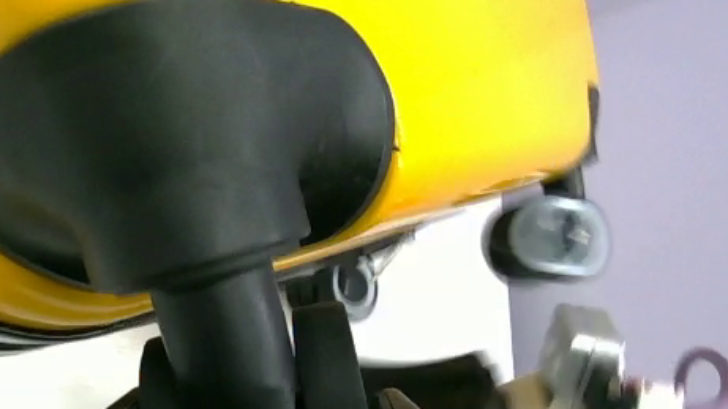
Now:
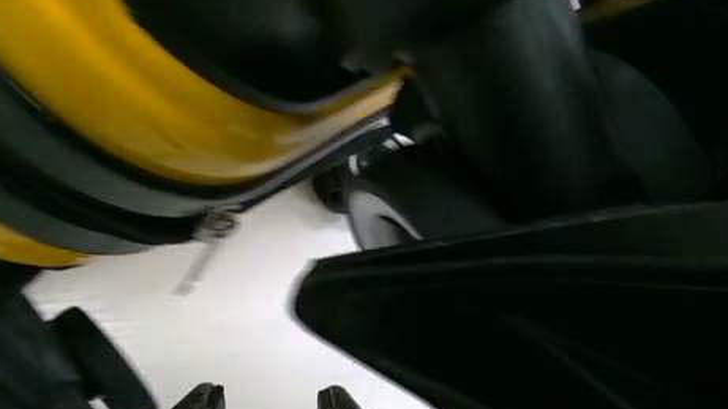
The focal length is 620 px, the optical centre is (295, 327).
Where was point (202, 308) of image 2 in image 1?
hidden
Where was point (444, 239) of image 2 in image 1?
moved
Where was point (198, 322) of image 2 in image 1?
hidden
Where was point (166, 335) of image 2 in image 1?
out of view
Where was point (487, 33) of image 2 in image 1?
moved
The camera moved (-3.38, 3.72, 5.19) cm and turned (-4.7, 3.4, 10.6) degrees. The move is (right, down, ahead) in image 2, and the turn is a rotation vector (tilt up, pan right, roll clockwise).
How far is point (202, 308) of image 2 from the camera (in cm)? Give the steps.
Same point in image 1: hidden, so can't triangulate
Estimated depth ≈ 33.6 cm
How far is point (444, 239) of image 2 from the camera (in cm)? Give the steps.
Same point in image 1: it moved, so can't triangulate
Estimated depth ≈ 9.7 cm
